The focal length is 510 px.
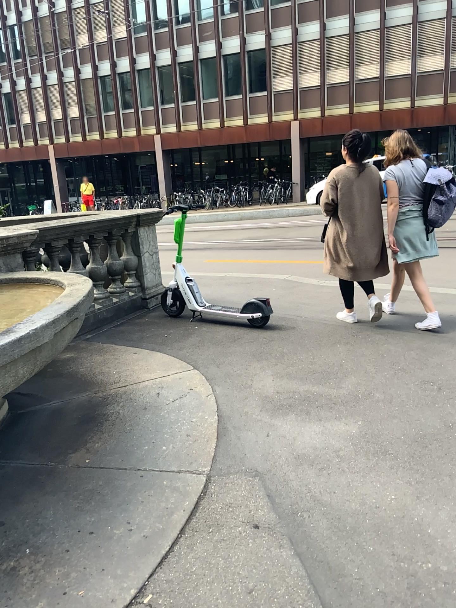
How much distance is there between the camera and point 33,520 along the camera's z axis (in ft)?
7.14

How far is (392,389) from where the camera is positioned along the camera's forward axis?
317cm

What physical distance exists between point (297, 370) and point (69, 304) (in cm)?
169

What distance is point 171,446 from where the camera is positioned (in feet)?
8.82

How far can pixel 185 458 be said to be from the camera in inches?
101

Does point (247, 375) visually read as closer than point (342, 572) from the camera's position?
No

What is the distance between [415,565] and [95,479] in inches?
57.0

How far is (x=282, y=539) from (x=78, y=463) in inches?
44.9

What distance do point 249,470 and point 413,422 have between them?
0.97 metres

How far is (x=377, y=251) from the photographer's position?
4359mm

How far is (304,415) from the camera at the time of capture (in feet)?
9.63

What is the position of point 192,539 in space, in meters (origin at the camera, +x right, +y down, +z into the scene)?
(-0.14, 0.96, 2.02)

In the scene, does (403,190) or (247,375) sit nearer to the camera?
(247,375)

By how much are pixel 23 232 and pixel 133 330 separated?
1.32m

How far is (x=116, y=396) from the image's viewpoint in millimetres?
3324

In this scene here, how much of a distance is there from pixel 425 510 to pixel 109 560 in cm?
128

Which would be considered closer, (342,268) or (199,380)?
(199,380)

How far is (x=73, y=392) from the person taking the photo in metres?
3.42

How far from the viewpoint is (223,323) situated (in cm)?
473

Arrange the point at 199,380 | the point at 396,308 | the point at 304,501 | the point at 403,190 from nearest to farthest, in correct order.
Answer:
1. the point at 304,501
2. the point at 199,380
3. the point at 403,190
4. the point at 396,308

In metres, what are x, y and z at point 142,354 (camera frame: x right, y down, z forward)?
(-0.68, 0.46, 4.08)

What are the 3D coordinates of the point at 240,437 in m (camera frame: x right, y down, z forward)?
(0.07, 0.76, 2.76)

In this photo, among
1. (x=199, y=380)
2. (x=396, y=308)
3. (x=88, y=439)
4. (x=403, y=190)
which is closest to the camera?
(x=88, y=439)
